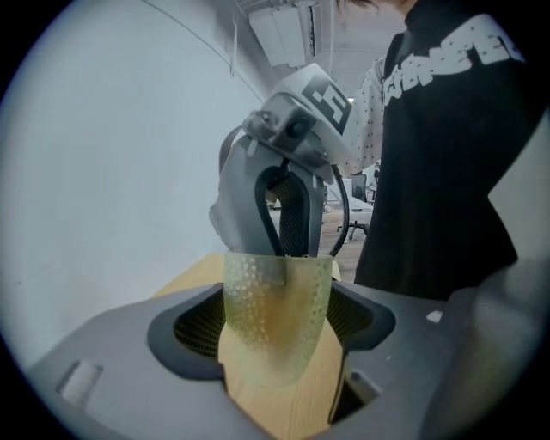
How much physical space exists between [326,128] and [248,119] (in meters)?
0.060

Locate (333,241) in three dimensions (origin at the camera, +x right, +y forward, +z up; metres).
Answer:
(0.990, 2.104, -0.404)

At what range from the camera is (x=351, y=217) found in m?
0.961

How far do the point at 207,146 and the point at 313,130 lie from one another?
760 millimetres

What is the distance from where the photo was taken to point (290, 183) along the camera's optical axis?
105mm

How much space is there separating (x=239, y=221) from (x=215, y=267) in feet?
1.824

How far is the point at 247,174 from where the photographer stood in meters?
0.073

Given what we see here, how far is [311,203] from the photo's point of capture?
10.3cm

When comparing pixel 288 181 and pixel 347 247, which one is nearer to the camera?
pixel 288 181

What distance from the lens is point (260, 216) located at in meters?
0.075

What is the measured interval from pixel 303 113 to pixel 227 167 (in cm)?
6.0

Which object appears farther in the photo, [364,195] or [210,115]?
[364,195]

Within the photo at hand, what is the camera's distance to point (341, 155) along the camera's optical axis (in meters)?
0.109

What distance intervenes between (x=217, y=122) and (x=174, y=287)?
939 mm

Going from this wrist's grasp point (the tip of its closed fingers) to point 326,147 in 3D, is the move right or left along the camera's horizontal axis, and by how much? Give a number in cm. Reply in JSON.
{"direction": "right", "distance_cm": 3.8}

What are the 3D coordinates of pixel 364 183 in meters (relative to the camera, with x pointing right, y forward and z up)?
(1.791, 2.252, 0.706)

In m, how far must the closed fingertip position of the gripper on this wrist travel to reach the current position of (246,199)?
0.078

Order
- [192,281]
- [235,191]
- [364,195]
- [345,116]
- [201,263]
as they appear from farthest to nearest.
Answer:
1. [364,195]
2. [201,263]
3. [192,281]
4. [345,116]
5. [235,191]

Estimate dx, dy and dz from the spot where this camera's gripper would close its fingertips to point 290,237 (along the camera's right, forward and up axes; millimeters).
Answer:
(5, 4, 36)

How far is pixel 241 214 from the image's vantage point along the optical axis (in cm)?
7.1

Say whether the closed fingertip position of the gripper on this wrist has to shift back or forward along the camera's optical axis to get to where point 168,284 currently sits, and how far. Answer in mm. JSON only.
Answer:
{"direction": "forward", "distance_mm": 295}

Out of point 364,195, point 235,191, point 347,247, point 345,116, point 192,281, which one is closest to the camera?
point 235,191

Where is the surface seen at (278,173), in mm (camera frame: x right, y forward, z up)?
(2, 95, 34)

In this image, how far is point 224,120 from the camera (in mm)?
744

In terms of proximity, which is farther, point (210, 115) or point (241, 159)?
point (210, 115)

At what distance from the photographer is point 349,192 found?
1448 millimetres
